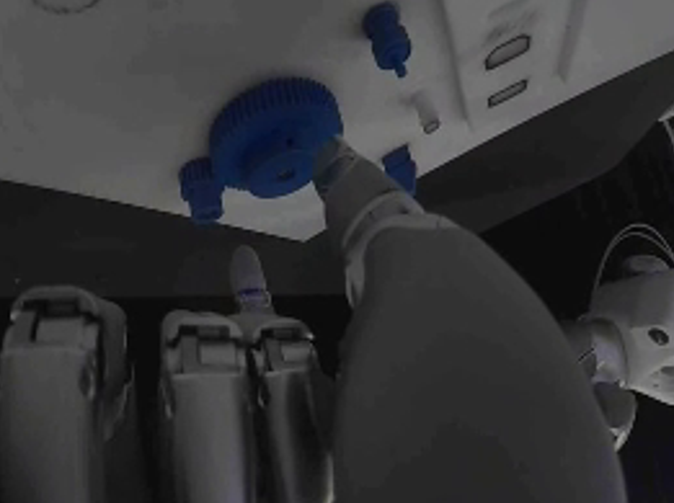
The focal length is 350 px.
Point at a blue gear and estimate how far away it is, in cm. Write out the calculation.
Location: (267, 140)
Opposite edges: (238, 187), (309, 79)
Apparent span = √((309 - 238)² + (187 - 79)²) = 129 px
True span ≈ 4.9 cm
Depth = focal length · true span / apparent span = 350 · 4.9 / 129 = 13.3 cm
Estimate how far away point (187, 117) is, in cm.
12.4
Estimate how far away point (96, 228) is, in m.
0.169
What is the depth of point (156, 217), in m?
0.188
